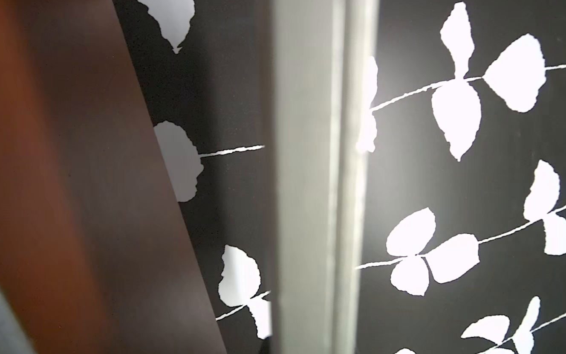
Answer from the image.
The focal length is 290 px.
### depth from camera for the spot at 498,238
Looks like 44.5 centimetres.

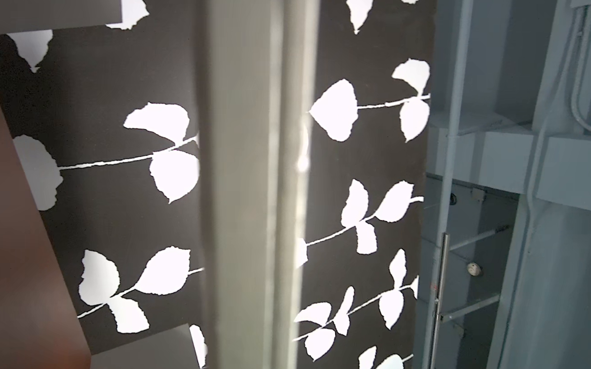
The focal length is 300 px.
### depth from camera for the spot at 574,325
Looks like 218.2 centimetres.

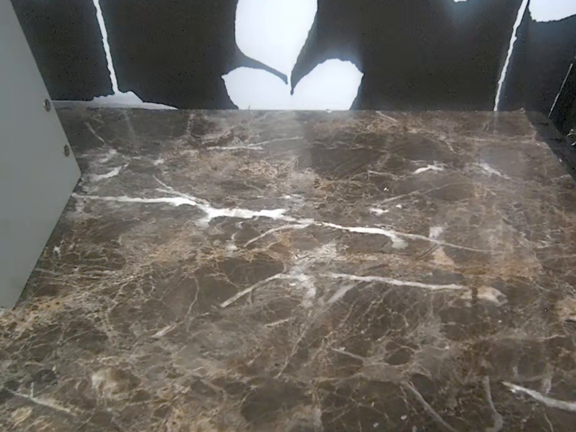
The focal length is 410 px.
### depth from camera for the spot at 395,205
Looks like 29.9 centimetres.

